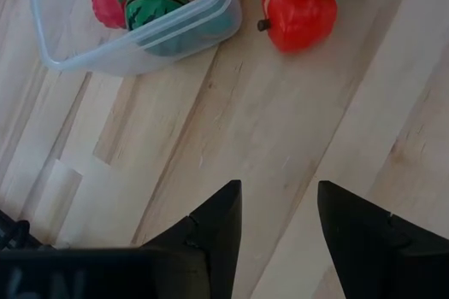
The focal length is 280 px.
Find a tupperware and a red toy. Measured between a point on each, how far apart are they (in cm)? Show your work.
Tupperware: pixel (127, 50), depth ≈ 22.7 cm
Red toy: pixel (298, 19), depth ≈ 21.7 cm
Difference in the image plane ≈ 14.2 cm
Depth difference = 22.7 - 21.7 = 1.0 cm
Straight-line distance = sqrt(difference in the image plane^2 + depth difference^2) = sqrt(14.2^2 + 1.0^2) = 14.2 cm
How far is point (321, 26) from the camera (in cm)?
22.2
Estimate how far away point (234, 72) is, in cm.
27.3
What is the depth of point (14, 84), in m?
0.363
